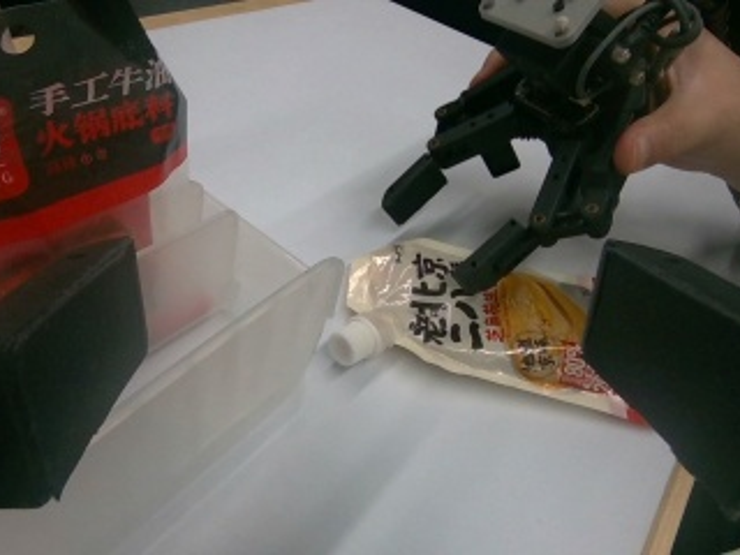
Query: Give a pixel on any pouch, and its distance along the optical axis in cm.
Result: 491,324, 25.6 cm
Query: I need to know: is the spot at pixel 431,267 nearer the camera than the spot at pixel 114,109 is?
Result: no
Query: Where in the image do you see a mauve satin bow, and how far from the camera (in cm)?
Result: not in the image
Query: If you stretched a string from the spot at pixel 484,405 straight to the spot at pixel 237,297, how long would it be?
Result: about 12.6 cm
